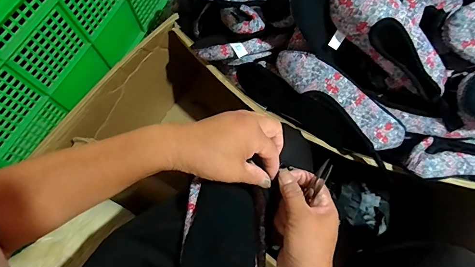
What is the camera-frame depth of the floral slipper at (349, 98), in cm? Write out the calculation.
Edge pixels: (279, 53), (401, 143)
Physical size across the view ≈ 26.9 cm
Size in the image = √((401 - 279)² + (143 - 53)²) = 152 px
Focal length ≈ 330 px
Depth = focal length · physical size / size in the image = 330 · 26.9 / 152 = 58.4 cm
